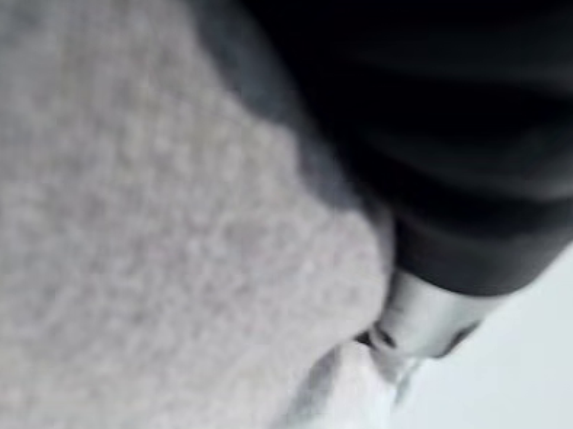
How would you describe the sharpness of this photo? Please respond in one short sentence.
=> The photo is noticeably blurry, with little fine detail visible.
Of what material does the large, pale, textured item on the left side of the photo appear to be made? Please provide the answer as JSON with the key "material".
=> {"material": "fabric"}
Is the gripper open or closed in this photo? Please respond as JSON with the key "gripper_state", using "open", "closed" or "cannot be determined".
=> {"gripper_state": "cannot be determined"}
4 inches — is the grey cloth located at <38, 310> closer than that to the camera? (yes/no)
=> Yes.
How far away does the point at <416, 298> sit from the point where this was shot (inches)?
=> Somewhere near 3 inches.
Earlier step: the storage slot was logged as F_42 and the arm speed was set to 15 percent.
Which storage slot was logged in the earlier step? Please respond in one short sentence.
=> The storage slot was logged as F_42.
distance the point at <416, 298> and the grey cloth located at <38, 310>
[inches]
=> Somewhere around 2 inches.
